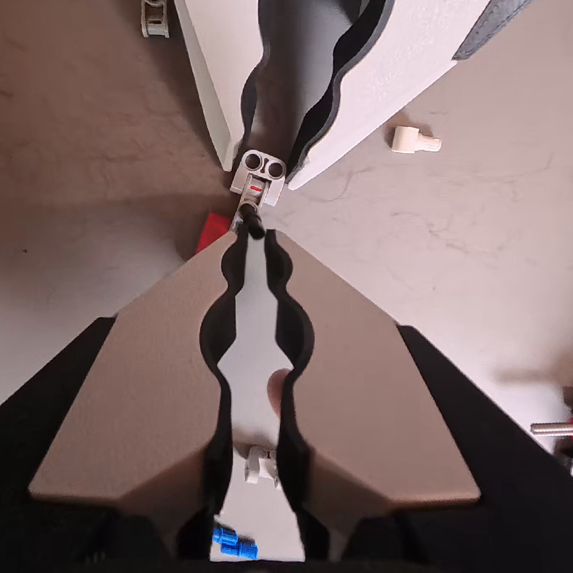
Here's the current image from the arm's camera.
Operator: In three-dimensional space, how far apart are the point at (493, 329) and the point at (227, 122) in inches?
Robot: about 5.1 inches
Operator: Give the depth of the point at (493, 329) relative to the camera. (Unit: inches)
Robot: about 7.3 inches
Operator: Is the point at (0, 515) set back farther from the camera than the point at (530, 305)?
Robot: no
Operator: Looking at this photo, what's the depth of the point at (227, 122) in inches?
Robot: about 5.0 inches
